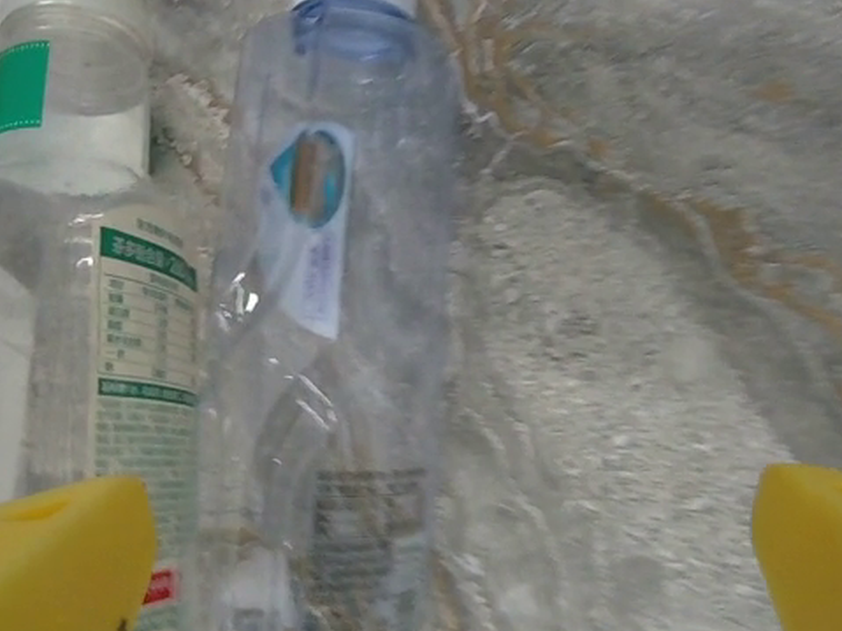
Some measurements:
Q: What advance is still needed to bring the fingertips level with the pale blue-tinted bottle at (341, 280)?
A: Around 6.5 cm to go.
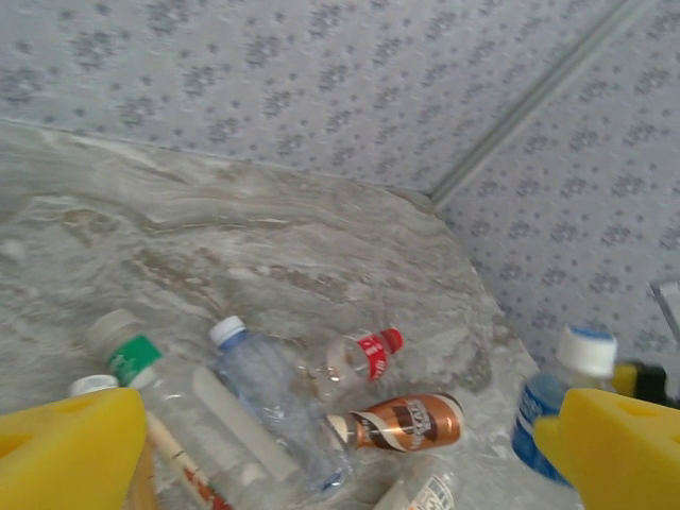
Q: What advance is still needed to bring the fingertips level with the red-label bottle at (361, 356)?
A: Around 28.4 cm to go.
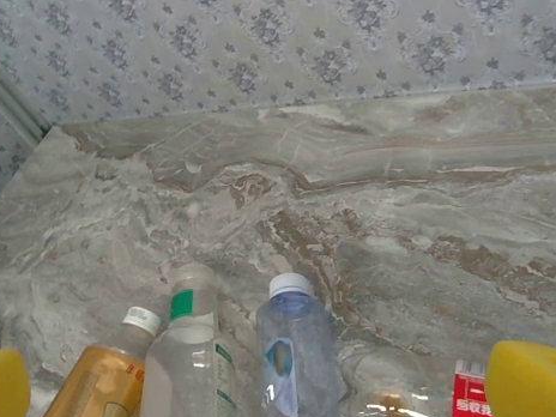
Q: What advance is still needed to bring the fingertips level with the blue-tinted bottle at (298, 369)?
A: Around 18.4 cm to go.
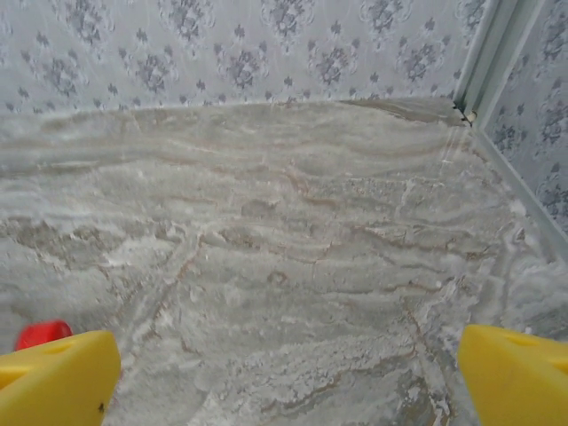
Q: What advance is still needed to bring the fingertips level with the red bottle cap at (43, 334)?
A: Around 8.0 cm to go.
